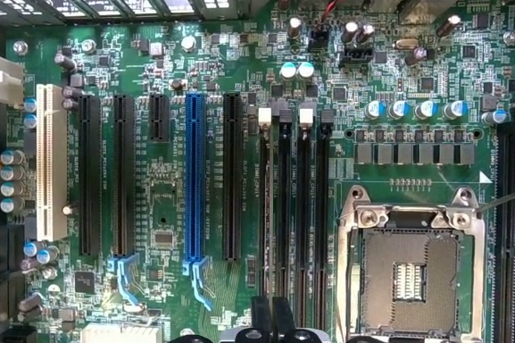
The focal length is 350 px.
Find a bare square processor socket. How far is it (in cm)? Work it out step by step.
Position in the image: (412, 282)
Edges: (336, 272), (483, 274)
Apparent size = sqrt((483 - 336)^2 + (274 - 272)^2) = 147 px
Physical size: about 7.7 cm
Distance from the camera = focal length * physical size / apparent size = 350 * 7.7 / 147 = 18.3 cm
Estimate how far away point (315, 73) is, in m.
0.19
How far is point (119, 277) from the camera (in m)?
0.19
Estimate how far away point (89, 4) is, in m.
0.18
